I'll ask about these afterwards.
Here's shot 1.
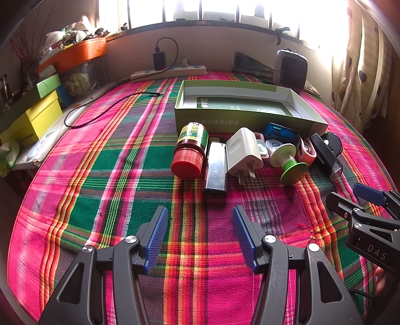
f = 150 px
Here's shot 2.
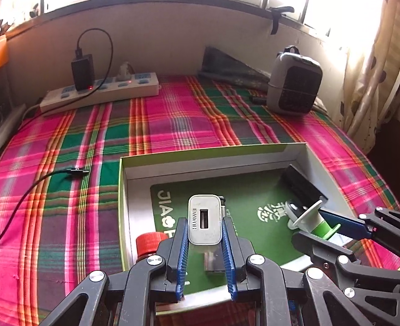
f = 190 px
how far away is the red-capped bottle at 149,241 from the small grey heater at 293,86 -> 0.353 metres.
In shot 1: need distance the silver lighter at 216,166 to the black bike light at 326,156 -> 0.144 metres.
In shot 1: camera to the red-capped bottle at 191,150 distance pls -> 0.137 metres.
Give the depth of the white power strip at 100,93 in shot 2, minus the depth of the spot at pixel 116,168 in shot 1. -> 0.150 metres.
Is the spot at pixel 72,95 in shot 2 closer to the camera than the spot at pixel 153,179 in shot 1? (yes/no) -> No.
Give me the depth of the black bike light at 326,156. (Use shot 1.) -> 0.145 metres.
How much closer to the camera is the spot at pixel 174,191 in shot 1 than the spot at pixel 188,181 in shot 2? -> 0.071 metres.
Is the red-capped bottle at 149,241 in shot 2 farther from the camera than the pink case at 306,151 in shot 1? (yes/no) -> No.
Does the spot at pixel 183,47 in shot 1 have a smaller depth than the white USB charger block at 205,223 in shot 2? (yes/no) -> No.
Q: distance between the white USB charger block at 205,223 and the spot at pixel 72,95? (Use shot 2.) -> 0.360 metres.
